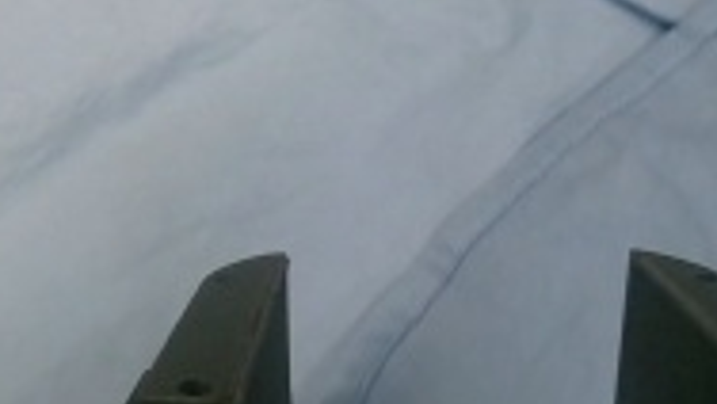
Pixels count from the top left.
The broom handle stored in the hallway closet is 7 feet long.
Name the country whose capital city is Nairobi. Kenya
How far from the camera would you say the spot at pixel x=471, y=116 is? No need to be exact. ~18 centimetres
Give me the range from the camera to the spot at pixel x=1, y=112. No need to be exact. ~18 centimetres
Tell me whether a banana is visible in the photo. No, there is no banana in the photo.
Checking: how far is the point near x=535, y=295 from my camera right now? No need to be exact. ~16 centimetres
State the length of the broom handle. 7 feet
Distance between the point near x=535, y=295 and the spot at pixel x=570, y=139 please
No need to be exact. ~4 centimetres
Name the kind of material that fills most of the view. Pale bluish fabric
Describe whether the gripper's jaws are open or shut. The gripper's jaws are open.
